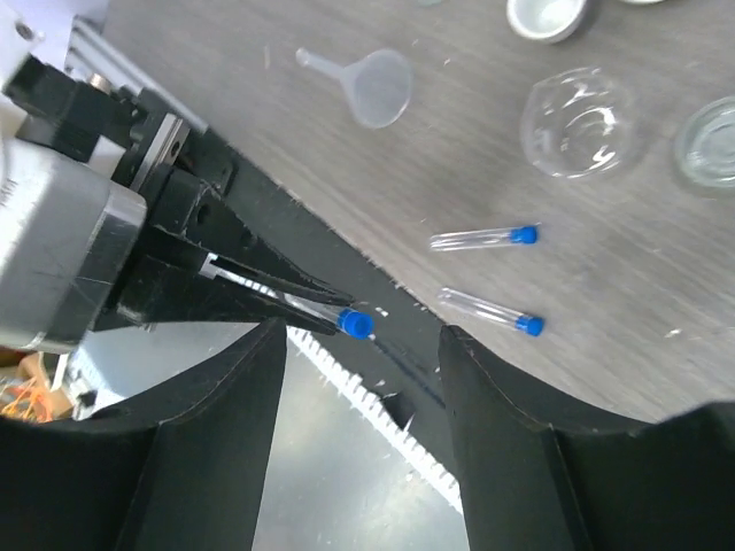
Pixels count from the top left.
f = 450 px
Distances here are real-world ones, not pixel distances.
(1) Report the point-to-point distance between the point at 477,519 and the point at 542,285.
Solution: Between the point at 477,519 and the point at 542,285, the distance is 25.6 cm.
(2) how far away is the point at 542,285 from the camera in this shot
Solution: The z-distance from the camera to the point at 542,285 is 32.6 cm.
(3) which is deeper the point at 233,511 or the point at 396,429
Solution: In this photo, of the point at 233,511 and the point at 396,429, the more distant one is the point at 396,429.
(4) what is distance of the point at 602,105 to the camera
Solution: The image puts the point at 602,105 at a depth of 29.1 cm.
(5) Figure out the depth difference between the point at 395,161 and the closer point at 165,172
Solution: How much farther the point at 395,161 is than the point at 165,172 from the camera: 23.1 cm.
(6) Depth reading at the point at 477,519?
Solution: Relative to the camera, the point at 477,519 sits at a depth of 9.6 cm.
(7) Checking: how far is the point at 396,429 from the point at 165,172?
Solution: Straight-line distance, the point at 396,429 to the point at 165,172: 33.0 cm.
